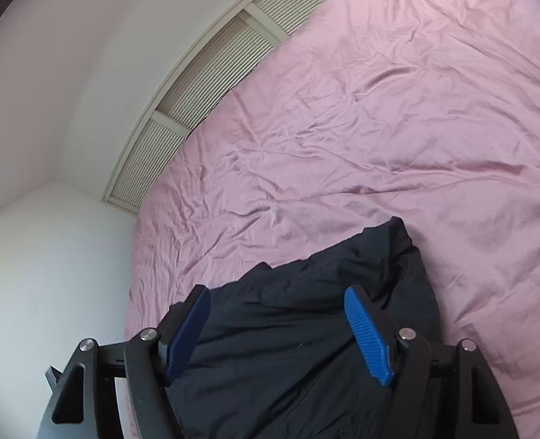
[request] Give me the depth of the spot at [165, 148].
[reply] 1.169 m
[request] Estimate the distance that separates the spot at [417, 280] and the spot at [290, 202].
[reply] 0.252 m
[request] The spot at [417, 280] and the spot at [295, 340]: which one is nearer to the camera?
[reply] the spot at [417, 280]
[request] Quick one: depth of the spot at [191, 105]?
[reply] 1.041 m
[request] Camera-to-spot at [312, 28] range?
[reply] 0.532 m
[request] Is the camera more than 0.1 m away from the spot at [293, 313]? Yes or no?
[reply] yes
